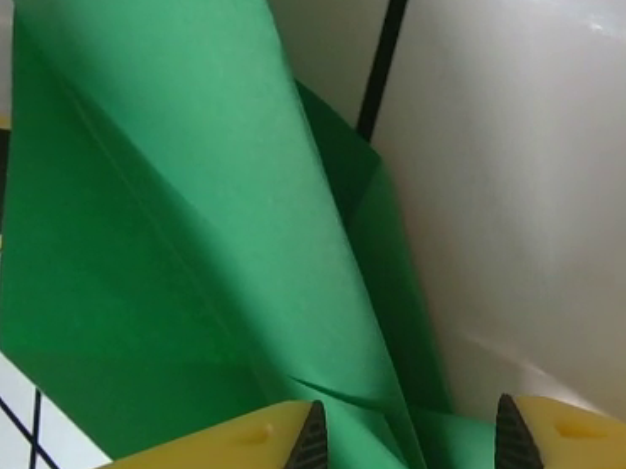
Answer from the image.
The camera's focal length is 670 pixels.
**Question:** Who's farther from the camera here, the spot at pixel (510, 404) or the spot at pixel (483, 447)?
**Answer:** The spot at pixel (483, 447).

**Question:** Determine whether the spot at pixel (164, 262) or the spot at pixel (468, 280) is closer to the camera.
**Answer:** The spot at pixel (468, 280).

**Question:** How far do you reckon the spot at pixel (341, 26) is from the spot at pixel (164, 262)? No need to be exact. Write numbers in words.
**Answer:** Six centimetres.

**Question:** Estimate how far from the lens the spot at pixel (245, 110) is. No need to be exact. Write numbers in words.
**Answer:** Ten centimetres.

**Question:** Is the spot at pixel (341, 26) out past 20 centimetres from the camera?
**Answer:** No.

**Question:** the depth at the spot at pixel (351, 51)? No need to be exact. Write numbers in words.
**Answer:** Twelve centimetres.

**Question:** how far between the spot at pixel (468, 280) and the spot at pixel (245, 110)
No need to be exact. Write numbers in words.
**Answer:** Five centimetres.

